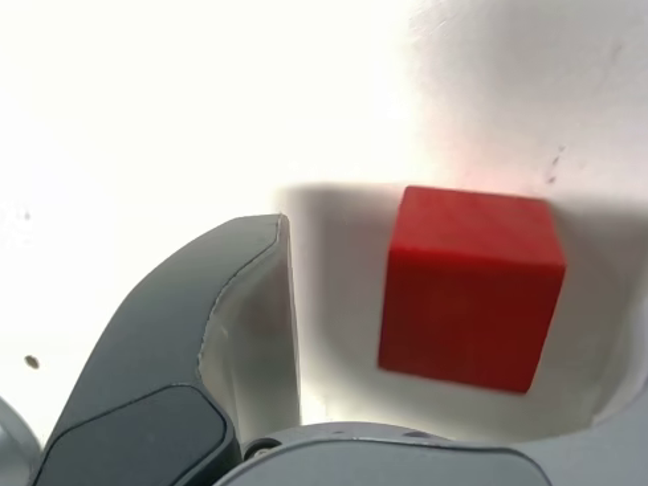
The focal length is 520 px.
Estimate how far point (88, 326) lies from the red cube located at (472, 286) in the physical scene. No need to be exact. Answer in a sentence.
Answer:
My estimate is 173 millimeters.
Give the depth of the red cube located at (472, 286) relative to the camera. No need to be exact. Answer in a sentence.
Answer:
I'd say 125 millimeters.
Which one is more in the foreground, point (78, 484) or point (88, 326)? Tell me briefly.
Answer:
Point (78, 484).
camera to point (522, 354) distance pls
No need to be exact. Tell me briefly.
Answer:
Roughly 131 millimeters from the viewpoint.
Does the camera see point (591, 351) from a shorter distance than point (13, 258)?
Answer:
Yes
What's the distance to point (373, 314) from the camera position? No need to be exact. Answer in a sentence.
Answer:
The depth is 185 millimeters.
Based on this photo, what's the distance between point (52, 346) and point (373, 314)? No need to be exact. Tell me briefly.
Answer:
approx 157 millimeters
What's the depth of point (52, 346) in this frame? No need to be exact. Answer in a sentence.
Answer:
That's 235 millimeters.
